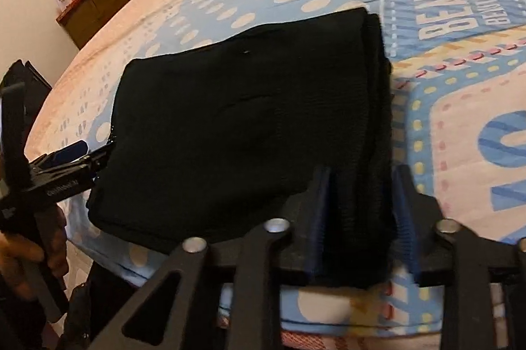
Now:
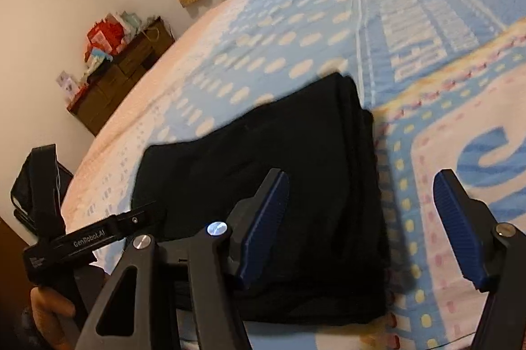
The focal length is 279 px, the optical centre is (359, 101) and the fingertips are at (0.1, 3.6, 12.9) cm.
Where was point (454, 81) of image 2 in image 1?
[483, 54]
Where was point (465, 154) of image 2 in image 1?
[488, 129]
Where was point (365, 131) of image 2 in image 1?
[386, 79]
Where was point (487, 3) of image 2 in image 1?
out of view
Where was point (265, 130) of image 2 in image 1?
[270, 62]
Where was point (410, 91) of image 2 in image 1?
[435, 52]
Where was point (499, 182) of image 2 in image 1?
[518, 165]
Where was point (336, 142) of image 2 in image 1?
[361, 86]
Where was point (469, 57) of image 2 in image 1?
[500, 34]
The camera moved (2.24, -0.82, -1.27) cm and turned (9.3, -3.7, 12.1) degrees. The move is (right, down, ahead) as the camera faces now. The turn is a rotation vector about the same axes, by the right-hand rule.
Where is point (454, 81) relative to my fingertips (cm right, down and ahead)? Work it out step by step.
In image 1: (483, 54)
Lens distortion: too large to triangulate
Depth by eye: about 18.0 cm
Right of the camera: about 6.5 cm
Down from the camera: about -1.3 cm
From the fingertips = (right, down, depth) - fingertips = (6.5, -1.3, 18.0) - (0.1, 3.6, 12.9) = (6.4, -4.9, 5.1) cm
If I closed now, would that point be between the fingertips? no
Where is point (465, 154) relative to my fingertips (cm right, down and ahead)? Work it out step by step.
In image 1: (488, 129)
Lens distortion: too large to triangulate
Depth by eye: about 13.9 cm
Right of the camera: about 5.7 cm
Down from the camera: about 2.8 cm
From the fingertips = (right, down, depth) - fingertips = (5.7, 2.8, 13.9) - (0.1, 3.6, 12.9) = (5.6, -0.8, 1.0) cm
If I closed now, would that point be between the fingertips? no
